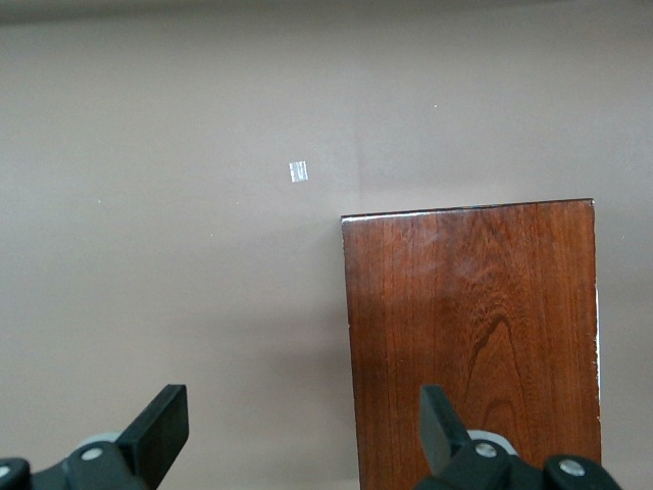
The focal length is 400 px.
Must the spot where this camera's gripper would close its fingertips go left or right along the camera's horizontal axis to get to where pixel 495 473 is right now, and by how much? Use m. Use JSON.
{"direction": "right", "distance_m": 0.051}

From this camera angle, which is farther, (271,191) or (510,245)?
(271,191)

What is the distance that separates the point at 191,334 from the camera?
622 millimetres

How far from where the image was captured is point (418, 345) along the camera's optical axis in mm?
405

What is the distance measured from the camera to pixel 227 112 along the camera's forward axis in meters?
0.597

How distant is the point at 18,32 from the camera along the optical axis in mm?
592

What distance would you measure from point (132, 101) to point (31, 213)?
238 millimetres

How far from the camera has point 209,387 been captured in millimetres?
628

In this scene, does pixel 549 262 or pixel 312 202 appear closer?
pixel 549 262

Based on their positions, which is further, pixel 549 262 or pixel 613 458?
pixel 613 458

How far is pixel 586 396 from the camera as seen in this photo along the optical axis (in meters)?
0.407

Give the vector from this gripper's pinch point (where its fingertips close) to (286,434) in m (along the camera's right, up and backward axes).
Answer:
(-0.059, -0.234, -0.467)

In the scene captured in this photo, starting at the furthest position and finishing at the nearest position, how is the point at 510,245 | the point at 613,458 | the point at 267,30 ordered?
1. the point at 613,458
2. the point at 267,30
3. the point at 510,245

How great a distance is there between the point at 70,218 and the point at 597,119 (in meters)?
0.821

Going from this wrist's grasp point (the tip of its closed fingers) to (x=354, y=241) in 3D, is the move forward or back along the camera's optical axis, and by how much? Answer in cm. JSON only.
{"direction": "forward", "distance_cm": 23.3}

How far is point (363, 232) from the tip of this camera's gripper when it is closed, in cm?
25.0

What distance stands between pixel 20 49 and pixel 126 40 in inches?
6.29

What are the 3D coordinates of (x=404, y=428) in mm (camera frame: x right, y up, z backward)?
(78, -187, -411)

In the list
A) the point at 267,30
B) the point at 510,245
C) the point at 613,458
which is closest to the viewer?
the point at 510,245

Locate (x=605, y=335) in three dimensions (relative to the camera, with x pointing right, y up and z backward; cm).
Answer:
(43.2, -13.5, -61.4)

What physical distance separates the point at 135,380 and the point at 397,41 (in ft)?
2.181

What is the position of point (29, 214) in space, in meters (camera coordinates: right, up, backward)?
(-0.470, 0.054, -0.613)

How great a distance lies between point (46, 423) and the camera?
0.636m

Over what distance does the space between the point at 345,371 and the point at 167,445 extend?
20.08 inches

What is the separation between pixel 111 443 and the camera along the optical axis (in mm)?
117

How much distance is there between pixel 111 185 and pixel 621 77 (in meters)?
0.789

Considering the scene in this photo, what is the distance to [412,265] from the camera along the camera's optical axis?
399 mm
